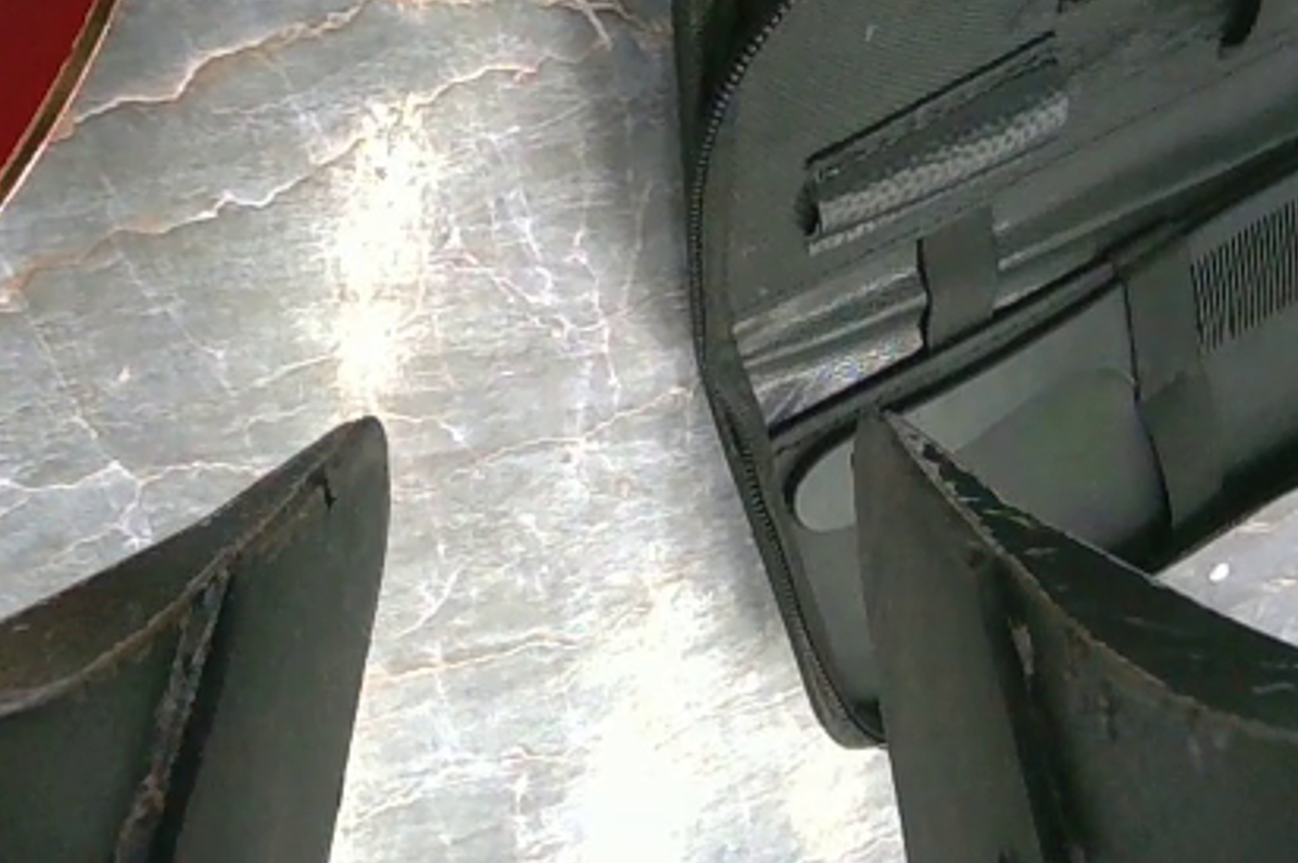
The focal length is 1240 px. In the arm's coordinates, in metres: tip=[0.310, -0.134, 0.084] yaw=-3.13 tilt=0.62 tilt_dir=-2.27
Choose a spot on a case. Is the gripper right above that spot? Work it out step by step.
Case: pixel (1094, 118)
Where the gripper would land: (434, 239)
Error right in the picture ≈ 0.133 m
Error up in the picture ≈ 0.008 m
Picture right, in the arm's axes = (cos(yaw), sin(yaw)) = (cos(-3.13), sin(-3.13)) = (-1.000, -0.012)
Picture up, in the arm's axes = (-sin(yaw), cos(yaw)) = (0.012, -1.000)
Move = error right · picture right + error up · picture up = 0.133 · (-1.000, -0.012) + 0.008 · (0.012, -1.000) = (-0.133, -0.010) m
Target = tip + move = (0.310, -0.134) + (-0.133, -0.010) = (0.177, -0.144) m
Length of the move = √((-0.133)² + (-0.010)²) = 0.133 m
Lined up (within 0.02 m)? 0.133 ≥ 0.02, so no
